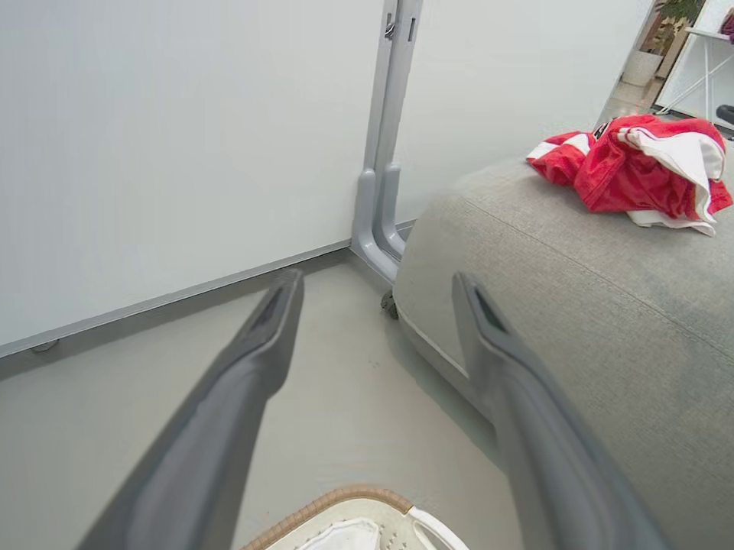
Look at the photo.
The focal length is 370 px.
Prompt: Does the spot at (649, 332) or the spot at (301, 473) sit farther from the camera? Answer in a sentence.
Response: Between the spot at (301, 473) and the spot at (649, 332), the one that lies farther from the camera is the spot at (301, 473).

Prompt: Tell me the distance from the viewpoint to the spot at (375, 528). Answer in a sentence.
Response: The range from the camera to the spot at (375, 528) is 378 millimetres.

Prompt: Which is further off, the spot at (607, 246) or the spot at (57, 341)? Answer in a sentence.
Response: Of the spot at (607, 246) and the spot at (57, 341), the more distant from the viewpoint is the spot at (57, 341).

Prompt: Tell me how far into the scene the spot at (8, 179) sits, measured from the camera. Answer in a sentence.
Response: The camera sees the spot at (8, 179) at a depth of 436 millimetres.

